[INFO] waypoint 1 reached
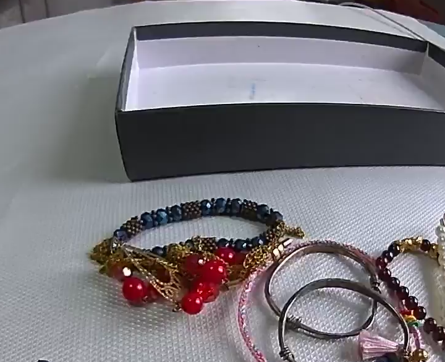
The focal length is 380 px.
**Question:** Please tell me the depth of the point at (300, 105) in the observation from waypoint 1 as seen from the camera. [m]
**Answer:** 0.181 m

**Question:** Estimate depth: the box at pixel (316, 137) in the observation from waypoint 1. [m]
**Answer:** 0.195 m

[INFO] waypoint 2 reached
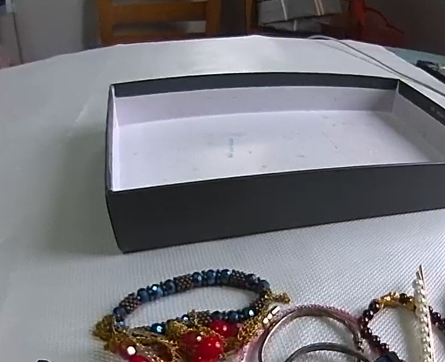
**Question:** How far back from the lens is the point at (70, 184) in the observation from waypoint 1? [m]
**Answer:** 0.195 m

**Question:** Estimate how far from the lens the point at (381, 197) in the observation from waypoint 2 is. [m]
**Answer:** 0.222 m

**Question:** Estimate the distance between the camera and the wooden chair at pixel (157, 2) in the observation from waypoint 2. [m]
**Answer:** 1.176 m

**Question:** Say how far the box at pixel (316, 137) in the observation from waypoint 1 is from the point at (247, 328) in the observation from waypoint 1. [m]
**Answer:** 0.108 m

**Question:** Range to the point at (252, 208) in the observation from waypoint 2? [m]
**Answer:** 0.202 m

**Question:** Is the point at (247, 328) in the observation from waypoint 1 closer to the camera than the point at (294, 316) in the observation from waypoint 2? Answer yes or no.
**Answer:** Yes

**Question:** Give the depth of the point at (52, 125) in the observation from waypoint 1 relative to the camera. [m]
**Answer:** 0.249 m

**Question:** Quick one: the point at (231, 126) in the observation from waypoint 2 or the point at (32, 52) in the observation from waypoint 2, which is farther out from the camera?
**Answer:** The point at (32, 52) in the observation from waypoint 2

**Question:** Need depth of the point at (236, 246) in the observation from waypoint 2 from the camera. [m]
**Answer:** 0.206 m

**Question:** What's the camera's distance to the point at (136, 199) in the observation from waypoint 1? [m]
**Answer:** 0.185 m

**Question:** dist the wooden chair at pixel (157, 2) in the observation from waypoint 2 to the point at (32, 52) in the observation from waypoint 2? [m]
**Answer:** 0.460 m

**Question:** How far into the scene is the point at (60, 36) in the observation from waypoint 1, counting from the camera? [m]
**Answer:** 0.445 m

